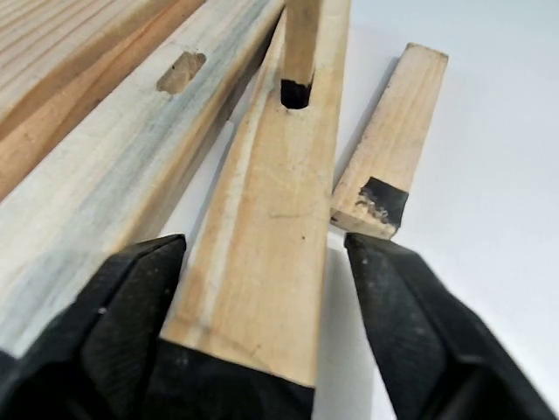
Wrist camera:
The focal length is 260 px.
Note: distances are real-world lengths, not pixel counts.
the spot at pixel (248, 325)–the spot at pixel (161, 139) distance: 7.9 centimetres
deeper of the spot at pixel (536, 326) and the spot at pixel (189, 276): the spot at pixel (536, 326)
distance from camera to the spot at pixel (194, 403): 6.6 centimetres
the spot at pixel (161, 139) depth from viewpoint: 10.6 centimetres
range the spot at pixel (536, 326) to the spot at pixel (388, 387): 7.7 centimetres
nearest pick (the spot at pixel (248, 325), the spot at pixel (18, 30)): the spot at pixel (248, 325)
the spot at pixel (388, 387) z distance from camera: 6.9 centimetres
